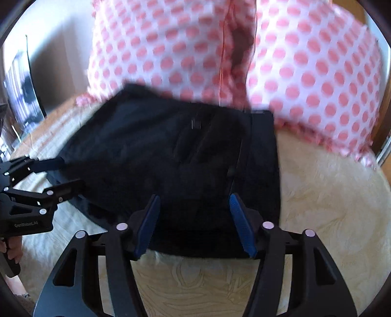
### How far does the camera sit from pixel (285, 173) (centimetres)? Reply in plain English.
Pixel (285, 173) lies at roughly 17.9 cm from the camera.

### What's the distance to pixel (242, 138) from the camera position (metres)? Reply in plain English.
The distance between the lens and pixel (242, 138) is 0.169 m.

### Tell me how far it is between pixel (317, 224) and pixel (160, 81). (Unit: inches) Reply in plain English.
Pixel (317, 224) and pixel (160, 81) are 14.4 in apart.

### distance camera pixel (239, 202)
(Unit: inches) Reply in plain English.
The depth of pixel (239, 202) is 3.8 in.

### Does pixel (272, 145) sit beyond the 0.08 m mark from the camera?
Yep

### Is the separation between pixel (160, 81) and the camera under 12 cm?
Nope

